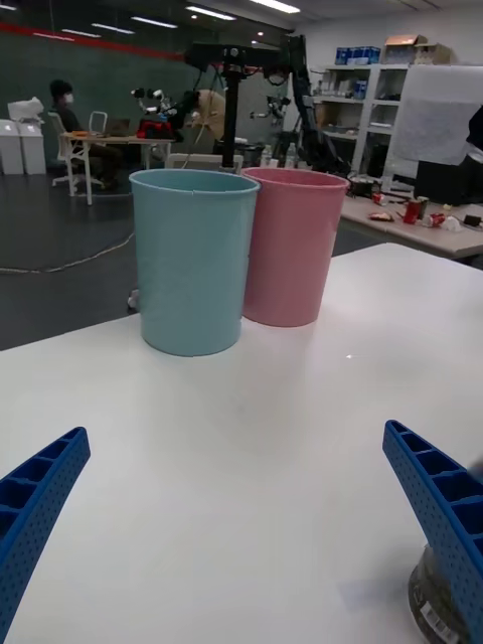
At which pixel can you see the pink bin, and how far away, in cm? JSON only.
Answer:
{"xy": [293, 247], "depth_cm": 57.2}

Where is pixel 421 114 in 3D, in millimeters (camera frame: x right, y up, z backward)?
(2633, 3048, -5676)

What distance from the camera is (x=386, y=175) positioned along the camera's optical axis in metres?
2.52

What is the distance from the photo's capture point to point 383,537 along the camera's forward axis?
1.084ft

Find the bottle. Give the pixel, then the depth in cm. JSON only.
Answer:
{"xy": [431, 604], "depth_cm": 25.9}

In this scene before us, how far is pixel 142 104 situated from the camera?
5.73 m

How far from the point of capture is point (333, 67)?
7.07m

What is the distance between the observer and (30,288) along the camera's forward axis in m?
2.75

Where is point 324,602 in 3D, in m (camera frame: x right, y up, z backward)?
(0.061, -0.201, -0.283)

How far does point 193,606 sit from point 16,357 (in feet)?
1.27

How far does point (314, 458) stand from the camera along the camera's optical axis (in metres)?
0.40

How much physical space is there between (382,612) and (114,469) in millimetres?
249

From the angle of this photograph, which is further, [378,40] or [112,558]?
[378,40]

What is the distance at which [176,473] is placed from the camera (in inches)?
14.63

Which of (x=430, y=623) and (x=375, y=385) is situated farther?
(x=375, y=385)

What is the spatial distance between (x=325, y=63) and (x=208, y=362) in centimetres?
876.4

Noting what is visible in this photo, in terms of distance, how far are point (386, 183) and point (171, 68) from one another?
6193 millimetres

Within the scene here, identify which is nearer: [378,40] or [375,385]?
[375,385]

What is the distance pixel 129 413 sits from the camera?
44.0cm

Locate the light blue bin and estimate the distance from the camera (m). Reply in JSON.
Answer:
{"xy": [193, 263], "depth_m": 0.476}
